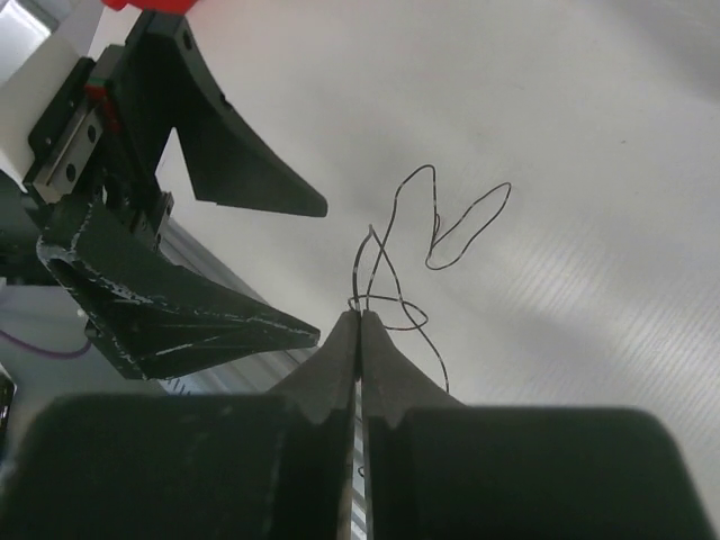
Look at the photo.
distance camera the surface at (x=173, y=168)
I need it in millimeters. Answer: about 516 millimeters
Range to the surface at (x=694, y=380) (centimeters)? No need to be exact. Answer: about 27 centimeters
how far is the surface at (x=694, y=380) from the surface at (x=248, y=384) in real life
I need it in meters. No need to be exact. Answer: about 0.37 meters
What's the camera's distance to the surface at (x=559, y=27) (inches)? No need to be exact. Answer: about 12 inches
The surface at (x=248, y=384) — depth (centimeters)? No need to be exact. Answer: about 44 centimeters
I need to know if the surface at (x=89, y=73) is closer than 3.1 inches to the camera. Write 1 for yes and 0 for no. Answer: 0
